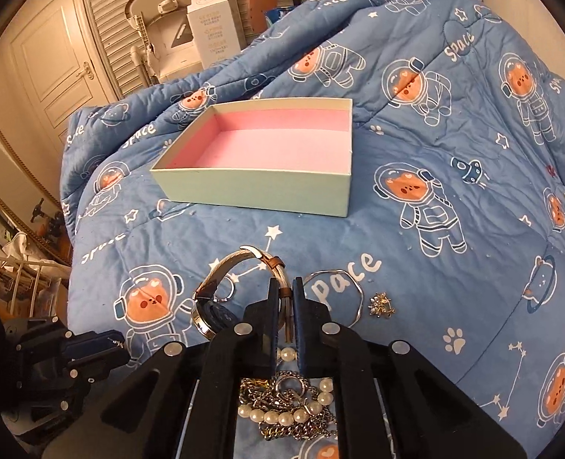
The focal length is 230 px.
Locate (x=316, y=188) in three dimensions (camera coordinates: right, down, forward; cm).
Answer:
(2.7, -3.2, 17.3)

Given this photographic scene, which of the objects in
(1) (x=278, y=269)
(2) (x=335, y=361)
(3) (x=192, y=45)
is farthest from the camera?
(3) (x=192, y=45)

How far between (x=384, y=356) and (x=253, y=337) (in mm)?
49

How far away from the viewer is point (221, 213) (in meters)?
0.215

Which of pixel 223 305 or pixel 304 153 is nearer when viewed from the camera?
pixel 223 305

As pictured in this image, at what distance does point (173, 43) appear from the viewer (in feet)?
1.372

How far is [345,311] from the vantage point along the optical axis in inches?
5.80

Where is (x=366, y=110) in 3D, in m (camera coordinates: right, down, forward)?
(0.117, -0.166, 0.270)

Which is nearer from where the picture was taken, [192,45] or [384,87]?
[384,87]

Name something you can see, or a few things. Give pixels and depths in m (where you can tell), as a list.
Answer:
- watch (220, 271): 0.137 m
- small gold charm (381, 304): 0.145 m
- door (59, 68)
- thin silver bangle (353, 293)

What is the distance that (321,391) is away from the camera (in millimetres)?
117

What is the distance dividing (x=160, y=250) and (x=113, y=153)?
0.275 m

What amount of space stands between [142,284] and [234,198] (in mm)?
120

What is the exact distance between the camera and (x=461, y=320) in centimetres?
12.2

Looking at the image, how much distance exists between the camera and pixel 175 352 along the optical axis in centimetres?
6.3

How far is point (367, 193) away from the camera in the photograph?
204 millimetres

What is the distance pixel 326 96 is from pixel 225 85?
0.162 m

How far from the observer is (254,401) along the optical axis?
116mm
